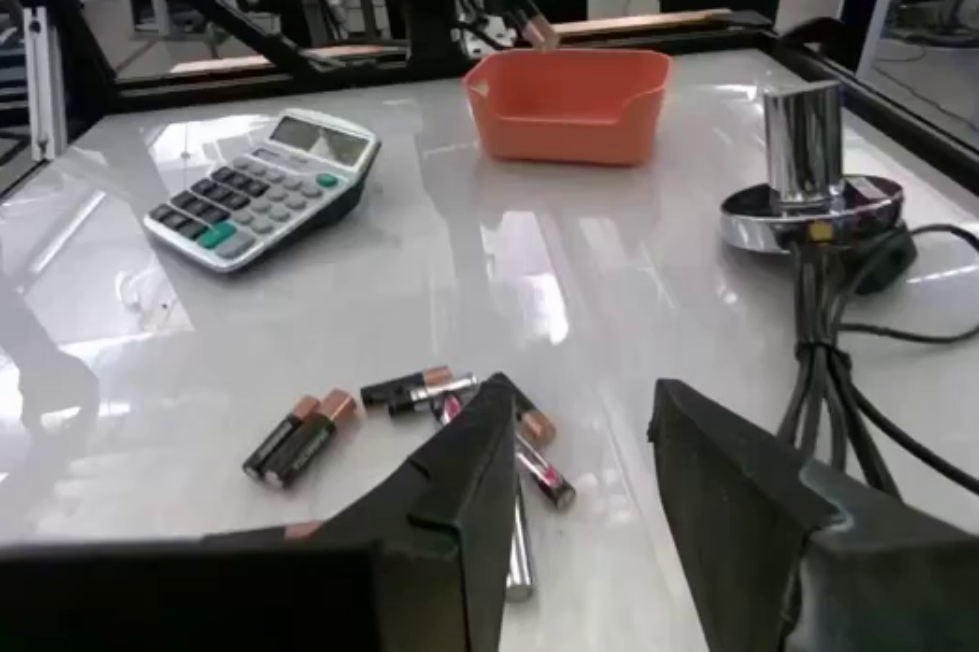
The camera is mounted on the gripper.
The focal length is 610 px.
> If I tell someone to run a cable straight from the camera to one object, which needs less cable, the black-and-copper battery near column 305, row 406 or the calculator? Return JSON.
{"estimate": "the black-and-copper battery"}
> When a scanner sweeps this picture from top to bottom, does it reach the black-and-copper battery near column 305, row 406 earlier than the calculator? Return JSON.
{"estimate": "no"}
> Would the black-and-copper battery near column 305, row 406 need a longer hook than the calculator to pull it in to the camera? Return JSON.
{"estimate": "no"}
